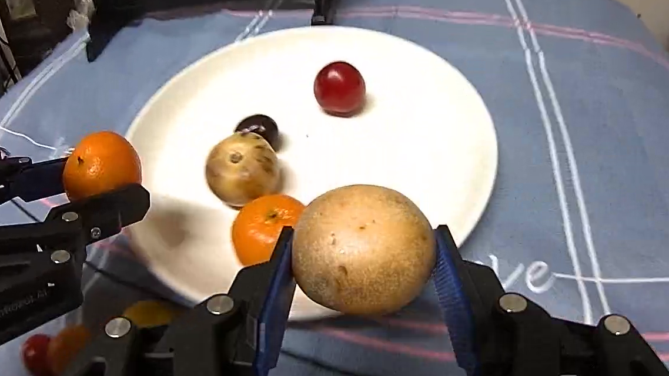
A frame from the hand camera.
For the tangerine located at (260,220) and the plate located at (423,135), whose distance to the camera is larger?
The plate.
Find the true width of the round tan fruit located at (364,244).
4.2 cm.
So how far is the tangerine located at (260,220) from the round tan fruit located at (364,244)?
8.6 cm.
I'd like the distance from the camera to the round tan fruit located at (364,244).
9.6 cm.
